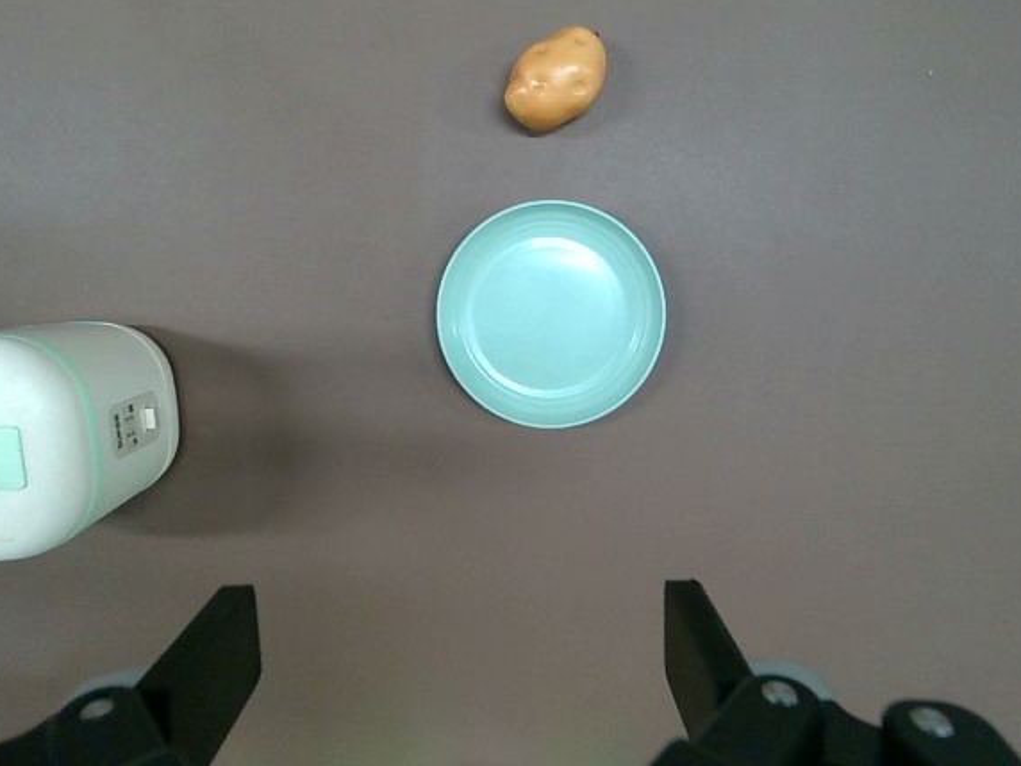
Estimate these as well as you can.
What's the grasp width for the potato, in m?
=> 0.065 m
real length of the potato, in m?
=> 0.092 m
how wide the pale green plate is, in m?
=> 0.200 m
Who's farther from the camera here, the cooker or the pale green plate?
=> the pale green plate
